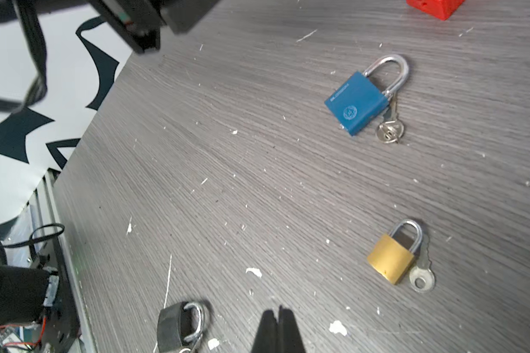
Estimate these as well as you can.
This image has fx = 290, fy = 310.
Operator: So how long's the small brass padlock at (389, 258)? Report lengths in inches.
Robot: 1.4
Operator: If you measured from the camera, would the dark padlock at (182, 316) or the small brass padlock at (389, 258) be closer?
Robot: small brass padlock
